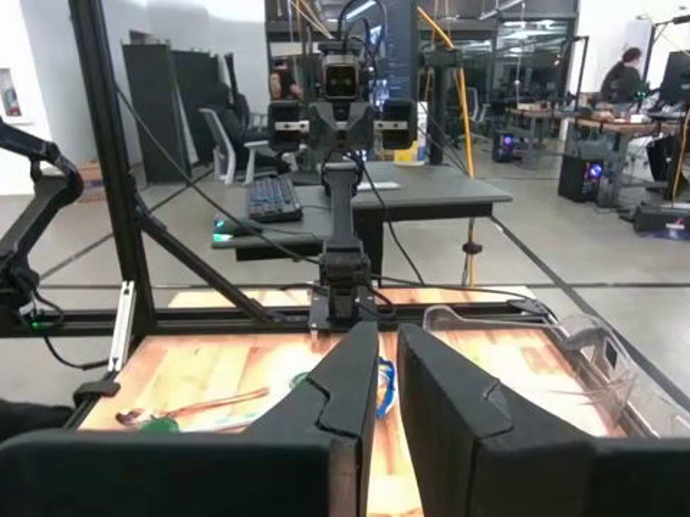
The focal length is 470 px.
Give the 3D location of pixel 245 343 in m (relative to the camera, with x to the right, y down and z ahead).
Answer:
(-0.143, 0.122, 0.668)

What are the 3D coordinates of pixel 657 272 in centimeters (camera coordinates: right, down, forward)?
(166.2, 7.3, 245.7)

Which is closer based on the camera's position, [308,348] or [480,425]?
[480,425]

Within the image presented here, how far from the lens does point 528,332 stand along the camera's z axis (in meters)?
0.674

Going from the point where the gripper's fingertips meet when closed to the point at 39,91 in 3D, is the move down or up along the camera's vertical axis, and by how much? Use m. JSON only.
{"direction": "up", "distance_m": 1.434}

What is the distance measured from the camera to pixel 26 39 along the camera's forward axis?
12.392 feet

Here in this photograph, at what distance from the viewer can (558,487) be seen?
1.68 inches

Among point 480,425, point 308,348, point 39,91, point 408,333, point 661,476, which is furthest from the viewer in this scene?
point 39,91

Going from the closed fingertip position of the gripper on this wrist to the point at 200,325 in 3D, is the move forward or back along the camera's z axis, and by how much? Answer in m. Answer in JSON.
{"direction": "forward", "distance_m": 0.589}

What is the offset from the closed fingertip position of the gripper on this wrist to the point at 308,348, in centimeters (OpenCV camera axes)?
(-6.2, 10.8, 54.8)

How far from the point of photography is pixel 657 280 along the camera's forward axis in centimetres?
236.2

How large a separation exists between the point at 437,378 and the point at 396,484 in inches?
15.74

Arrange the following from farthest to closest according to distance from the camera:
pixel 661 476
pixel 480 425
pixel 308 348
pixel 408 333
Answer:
pixel 308 348
pixel 408 333
pixel 480 425
pixel 661 476

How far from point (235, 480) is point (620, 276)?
9.152 ft

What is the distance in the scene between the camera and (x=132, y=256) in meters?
0.634

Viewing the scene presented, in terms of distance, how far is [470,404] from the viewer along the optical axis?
0.221 ft

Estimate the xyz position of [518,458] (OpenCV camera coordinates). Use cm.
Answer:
(1.9, 2.2, 5.2)

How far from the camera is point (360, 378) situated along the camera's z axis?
0.076m

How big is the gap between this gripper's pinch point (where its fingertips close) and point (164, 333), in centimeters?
65.4

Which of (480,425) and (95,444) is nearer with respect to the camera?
(95,444)

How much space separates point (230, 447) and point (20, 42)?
4.904m

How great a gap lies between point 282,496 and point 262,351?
2.091ft

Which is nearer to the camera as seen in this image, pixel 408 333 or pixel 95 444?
pixel 95 444

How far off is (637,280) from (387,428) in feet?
7.775

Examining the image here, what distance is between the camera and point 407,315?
72.2 centimetres

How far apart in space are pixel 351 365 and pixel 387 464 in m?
0.413

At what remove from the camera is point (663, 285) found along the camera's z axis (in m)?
2.339
